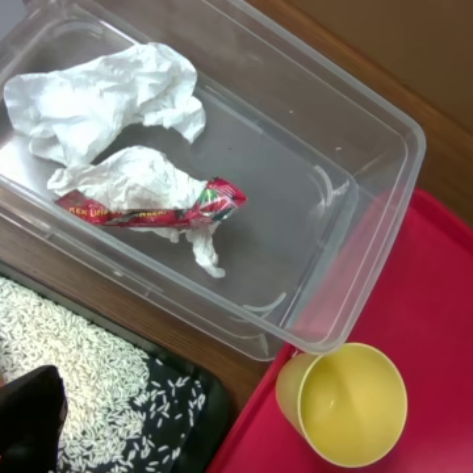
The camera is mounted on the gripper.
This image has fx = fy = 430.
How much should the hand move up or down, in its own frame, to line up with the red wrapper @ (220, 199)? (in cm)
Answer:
down: 3.6 centimeters
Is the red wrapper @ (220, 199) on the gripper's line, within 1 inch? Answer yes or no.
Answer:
no
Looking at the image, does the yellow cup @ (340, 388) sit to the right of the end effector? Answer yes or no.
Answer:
yes
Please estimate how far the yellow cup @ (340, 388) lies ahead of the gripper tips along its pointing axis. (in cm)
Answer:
17.3 centimeters
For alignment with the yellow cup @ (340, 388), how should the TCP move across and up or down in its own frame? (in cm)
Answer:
right: 5.1 centimeters, down: 17.6 centimeters
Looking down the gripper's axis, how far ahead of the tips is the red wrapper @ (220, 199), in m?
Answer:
0.213 meters
